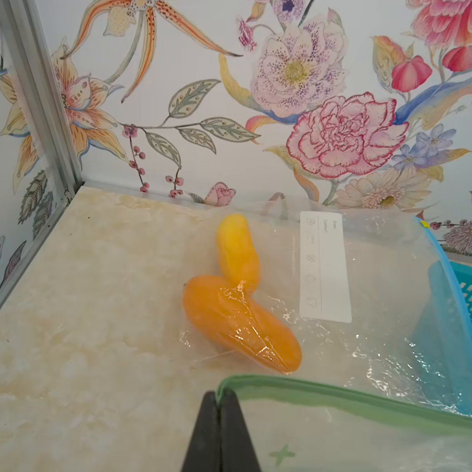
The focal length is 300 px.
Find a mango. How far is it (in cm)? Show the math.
Position in the image: (238, 256)
Endpoints: (218, 261), (255, 250)
Size in the image = √((255 − 218)² + (261 − 250)²) = 39 px
True size ≈ 5.1 cm
Depth = focal length × true size ÷ size in the image = 300 × 5.1 ÷ 39 = 39.2 cm
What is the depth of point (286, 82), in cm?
39.2
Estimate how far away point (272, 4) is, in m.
0.337
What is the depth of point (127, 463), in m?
0.299
